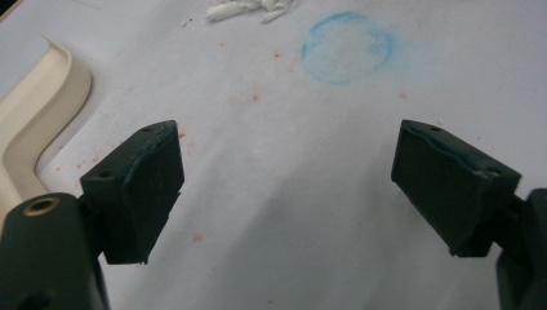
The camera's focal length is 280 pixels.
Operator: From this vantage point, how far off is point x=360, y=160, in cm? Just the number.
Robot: 11.6
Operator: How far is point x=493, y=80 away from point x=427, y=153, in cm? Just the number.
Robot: 6.6
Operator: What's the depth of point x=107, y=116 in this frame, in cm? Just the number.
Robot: 18.0
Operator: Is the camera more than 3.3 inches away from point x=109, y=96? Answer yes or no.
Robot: yes
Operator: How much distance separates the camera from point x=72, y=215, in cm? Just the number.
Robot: 6.4
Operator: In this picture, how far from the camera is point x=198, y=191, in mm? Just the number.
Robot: 134
